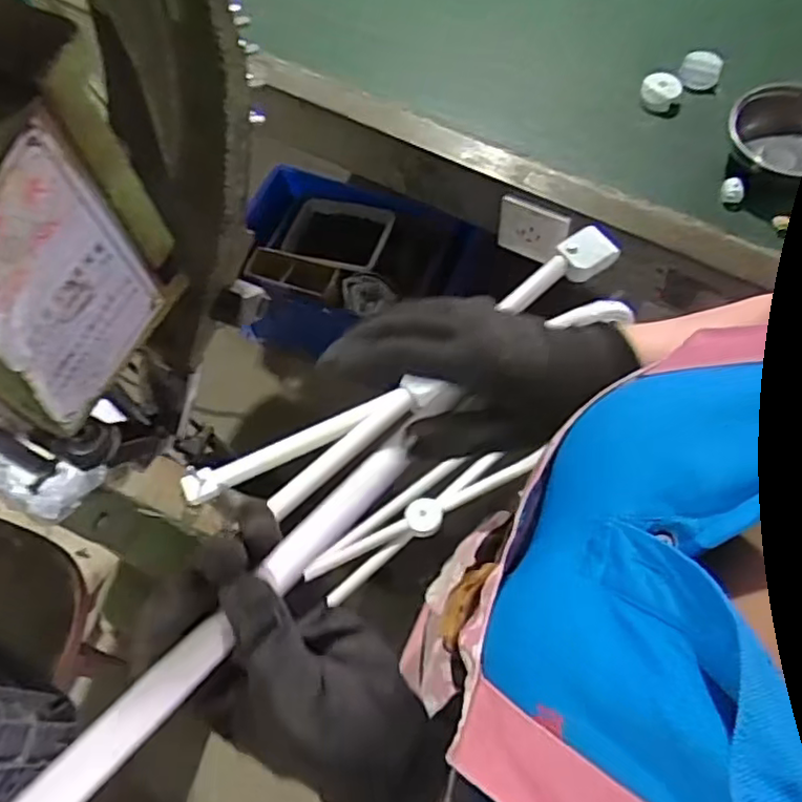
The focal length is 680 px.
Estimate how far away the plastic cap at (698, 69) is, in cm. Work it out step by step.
Edge pixels: (677, 71), (722, 71)
Real span ≈ 5.5 cm
Apparent span = 722 − 677 = 45 px
Distance = focal length × real span / apparent span = 680 × 5.5 / 45 = 83.1 cm
